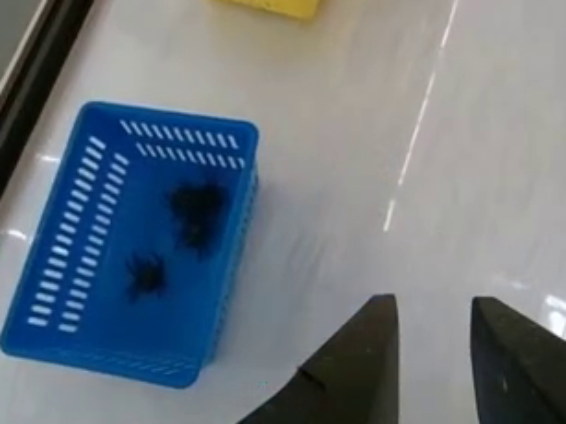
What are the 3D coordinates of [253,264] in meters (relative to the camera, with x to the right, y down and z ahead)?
(-0.017, 0.034, 0.392)

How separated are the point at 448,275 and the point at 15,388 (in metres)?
0.280

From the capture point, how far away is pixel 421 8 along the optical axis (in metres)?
0.422

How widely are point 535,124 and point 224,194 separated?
211mm

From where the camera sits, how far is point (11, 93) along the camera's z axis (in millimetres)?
456

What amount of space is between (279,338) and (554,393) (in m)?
0.316

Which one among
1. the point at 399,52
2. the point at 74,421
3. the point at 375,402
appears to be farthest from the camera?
the point at 399,52

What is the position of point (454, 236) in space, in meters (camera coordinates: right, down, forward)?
(0.109, 0.016, 0.367)

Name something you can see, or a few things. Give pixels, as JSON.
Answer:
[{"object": "blue mesh basket", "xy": [65, 295]}]

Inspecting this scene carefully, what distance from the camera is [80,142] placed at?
38.3 centimetres

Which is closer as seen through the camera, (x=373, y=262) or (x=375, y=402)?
(x=375, y=402)

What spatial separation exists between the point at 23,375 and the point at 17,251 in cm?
8.2

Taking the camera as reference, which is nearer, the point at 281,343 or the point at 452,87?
the point at 281,343

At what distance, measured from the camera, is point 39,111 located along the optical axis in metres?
0.462

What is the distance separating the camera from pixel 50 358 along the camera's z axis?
0.339 meters

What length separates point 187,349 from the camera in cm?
38.0

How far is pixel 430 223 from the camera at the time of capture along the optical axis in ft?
1.225

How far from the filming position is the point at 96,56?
1.534ft
